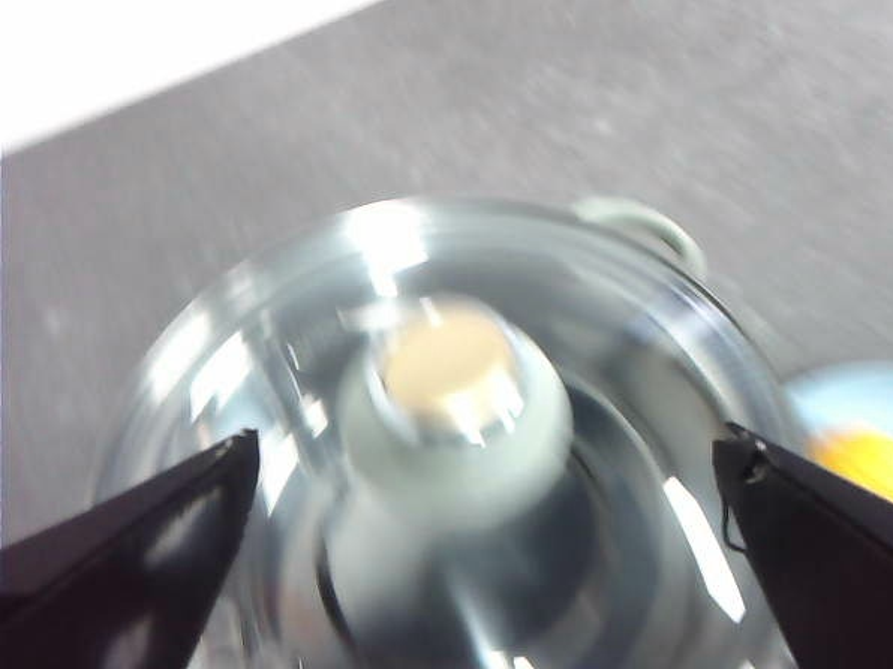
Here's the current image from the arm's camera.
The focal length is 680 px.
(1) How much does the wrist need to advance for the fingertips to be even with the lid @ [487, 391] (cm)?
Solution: It's 5.6 centimeters.
